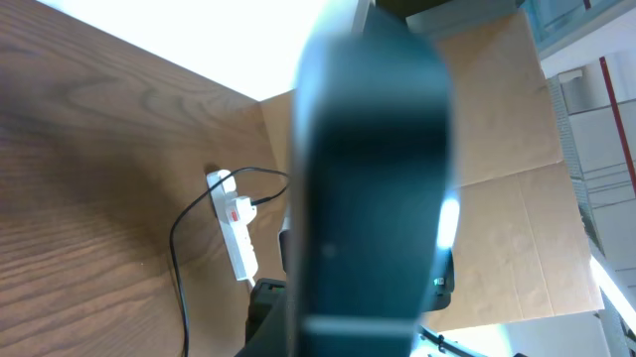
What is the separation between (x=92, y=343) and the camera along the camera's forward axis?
30.3 centimetres

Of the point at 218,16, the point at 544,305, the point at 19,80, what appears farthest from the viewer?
the point at 544,305

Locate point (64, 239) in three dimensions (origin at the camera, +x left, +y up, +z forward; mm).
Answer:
(244, -57, 303)

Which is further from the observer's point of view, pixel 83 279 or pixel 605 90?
pixel 605 90

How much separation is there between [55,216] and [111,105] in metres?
0.168

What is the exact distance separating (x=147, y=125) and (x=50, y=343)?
0.293m

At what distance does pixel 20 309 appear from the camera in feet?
0.836

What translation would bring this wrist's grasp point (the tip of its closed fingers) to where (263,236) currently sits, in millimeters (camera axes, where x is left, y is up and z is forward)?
(136, -104, 680)

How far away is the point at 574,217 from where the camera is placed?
2.778 ft

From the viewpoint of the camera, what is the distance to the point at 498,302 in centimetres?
90.1

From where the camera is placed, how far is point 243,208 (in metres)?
0.575

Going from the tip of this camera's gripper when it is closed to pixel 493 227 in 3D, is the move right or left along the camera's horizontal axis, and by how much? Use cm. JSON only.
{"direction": "right", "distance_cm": 48.2}

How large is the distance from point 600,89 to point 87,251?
3.773 meters

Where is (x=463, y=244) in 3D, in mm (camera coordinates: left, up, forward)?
(-406, -187, 916)

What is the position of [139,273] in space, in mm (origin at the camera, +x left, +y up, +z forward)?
(215, -112, 380)

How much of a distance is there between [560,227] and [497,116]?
1.127ft

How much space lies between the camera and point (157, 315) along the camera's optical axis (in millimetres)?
388

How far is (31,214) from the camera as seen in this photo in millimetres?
281

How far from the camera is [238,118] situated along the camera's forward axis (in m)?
0.816

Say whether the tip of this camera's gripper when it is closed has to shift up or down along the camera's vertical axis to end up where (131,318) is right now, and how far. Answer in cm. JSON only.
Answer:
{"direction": "down", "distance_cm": 12.0}

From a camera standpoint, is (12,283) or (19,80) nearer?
(12,283)

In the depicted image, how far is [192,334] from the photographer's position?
0.439 meters

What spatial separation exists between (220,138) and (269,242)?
28.3 cm

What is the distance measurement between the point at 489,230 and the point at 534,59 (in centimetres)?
46.9

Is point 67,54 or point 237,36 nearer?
point 67,54

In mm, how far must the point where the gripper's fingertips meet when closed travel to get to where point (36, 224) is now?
313

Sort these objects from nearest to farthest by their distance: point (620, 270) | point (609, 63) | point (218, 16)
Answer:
point (218, 16) → point (609, 63) → point (620, 270)
